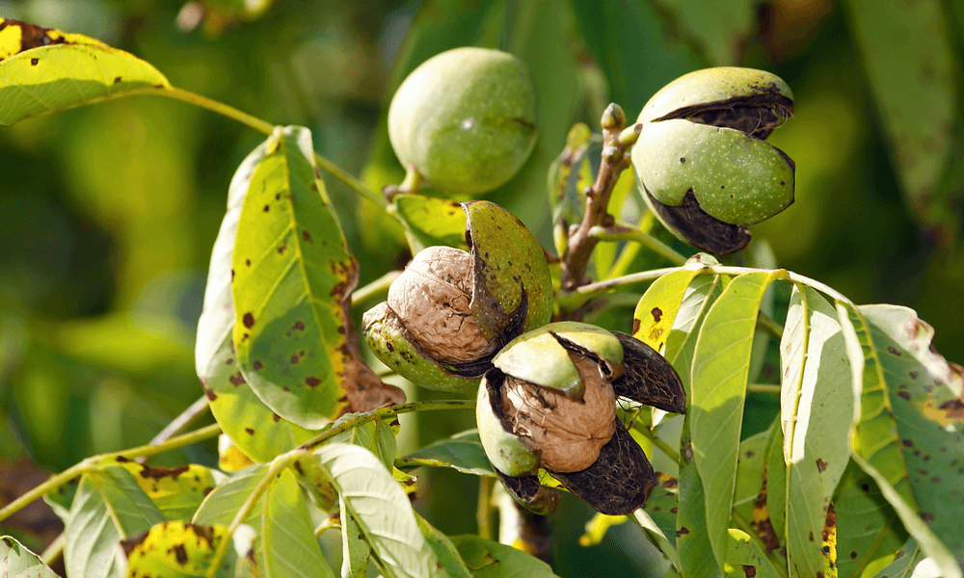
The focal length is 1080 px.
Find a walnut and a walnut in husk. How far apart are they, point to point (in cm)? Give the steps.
Walnut: pixel (563, 417), depth: about 28.8 cm
Walnut in husk: pixel (572, 414), depth: about 28.8 cm
Gap across the image: about 0.2 cm
Depth gap = 28.8 - 28.8 = 0.0 cm
Distance = sqrt(gap across the image^2 + depth gap^2) = sqrt(0.2^2 + 0.0^2) = 0.2 cm
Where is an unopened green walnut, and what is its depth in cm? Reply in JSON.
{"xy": [466, 120], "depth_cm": 39.0}
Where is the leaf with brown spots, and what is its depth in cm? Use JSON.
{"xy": [221, 346], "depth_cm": 33.2}
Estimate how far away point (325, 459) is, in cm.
28.8
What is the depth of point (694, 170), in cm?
30.8
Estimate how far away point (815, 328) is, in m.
0.299
